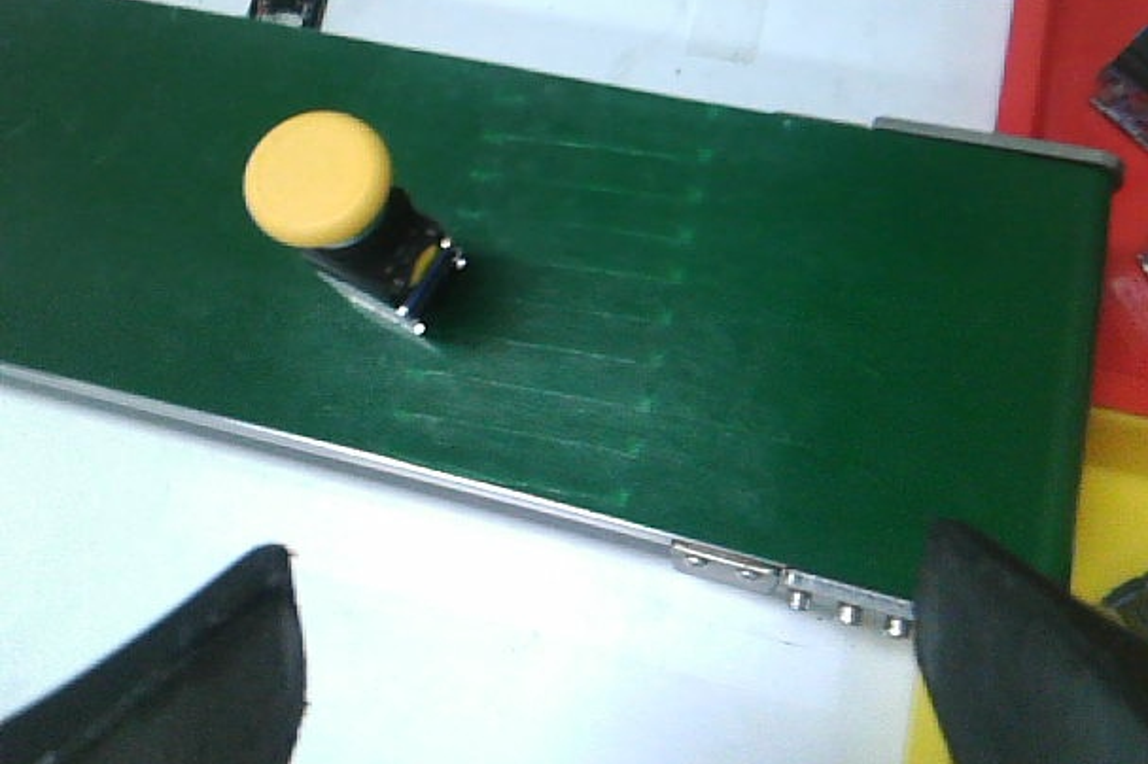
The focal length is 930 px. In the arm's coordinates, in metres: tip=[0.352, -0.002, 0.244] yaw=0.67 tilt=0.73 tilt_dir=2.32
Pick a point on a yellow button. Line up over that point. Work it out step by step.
Yellow button: at (316, 174)
Spot straight below the gripper: (669, 676)
Gap right in the image ≈ -0.081 m
Gap up in the image ≈ 0.118 m
Image right, in the arm's axes = (cos(yaw), sin(yaw)) = (cos(0.67), sin(0.67)) = (0.784, 0.621)
Image up, in the arm's axes = (-sin(yaw), cos(yaw)) = (-0.621, 0.784)
Move = gap right × image right + gap up × image up = -0.081 × (0.784, 0.621) + 0.118 × (-0.621, 0.784) = (-0.137, 0.042) m
New position = tip + move = (0.352, -0.002) + (-0.137, 0.042) = (0.215, 0.040) m
Distance to move = √((-0.137)² + 0.042²) = 0.143 m
Lined up before moving (within 0.02 m)? 0.143 ≥ 0.02, so no
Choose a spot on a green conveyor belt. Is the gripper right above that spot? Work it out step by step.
Green conveyor belt: at (783, 339)
Spot straight below the gripper: (669, 676)
Gap right in the image ≈ 0.042 m
Gap up in the image ≈ 0.096 m
Image right, in the arm's axes = (cos(yaw), sin(yaw)) = (cos(0.67), sin(0.67)) = (0.784, 0.621)
Image up, in the arm's axes = (-sin(yaw), cos(yaw)) = (-0.621, 0.784)
Move = gap right × image right + gap up × image up = 0.042 × (0.784, 0.621) + 0.096 × (-0.621, 0.784) = (-0.027, 0.101) m
New position = tip + move = (0.352, -0.002) + (-0.027, 0.101) = (0.325, 0.099) m
Distance to move = √((-0.027)² + 0.101²) = 0.105 m
Lined up (within 0.02 m)? 0.105 ≥ 0.02, so no
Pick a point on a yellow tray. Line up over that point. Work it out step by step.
Yellow tray: at (1145, 490)
Spot straight below the gripper: (669, 676)
Gap right in the image ≈ 0.170 m
Gap up in the image ≈ 0.060 m
Image right, in the arm's axes = (cos(yaw), sin(yaw)) = (cos(0.67), sin(0.67)) = (0.784, 0.621)
Image up, in the arm's axes = (-sin(yaw), cos(yaw)) = (-0.621, 0.784)
Move = gap right × image right + gap up × image up = 0.170 × (0.784, 0.621) + 0.060 × (-0.621, 0.784) = (0.096, 0.153) m
New position = tip + move = (0.352, -0.002) + (0.096, 0.153) = (0.448, 0.151) m
Distance to move = √(0.096² + 0.153²) = 0.181 m
Lined up before moving (within 0.02 m)? 0.181 ≥ 0.02, so no
